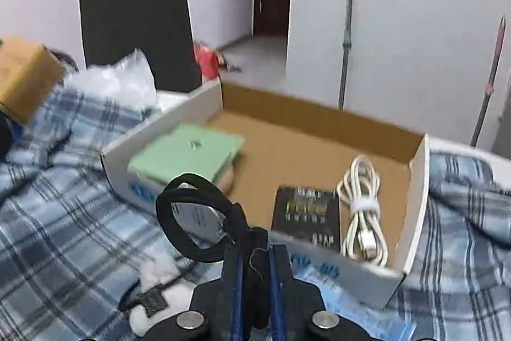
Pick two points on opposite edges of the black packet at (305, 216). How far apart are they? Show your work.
Physical size ≈ 4.8 cm
Edge pixels: (273, 211), (340, 222)
Size in pixels = √((340 - 273)² + (222 - 211)²) = 68 px
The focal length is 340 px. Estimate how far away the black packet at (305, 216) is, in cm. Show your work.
Distance = focal length · physical size / size in pixels = 340 · 4.8 / 68 = 24.0 cm
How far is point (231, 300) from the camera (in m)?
0.089
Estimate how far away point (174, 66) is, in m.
1.098
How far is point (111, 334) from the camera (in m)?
0.172
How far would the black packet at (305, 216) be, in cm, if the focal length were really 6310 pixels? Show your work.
Distance = focal length · physical size / size in pixels = 6310 · 4.8 / 68 = 445.4 cm
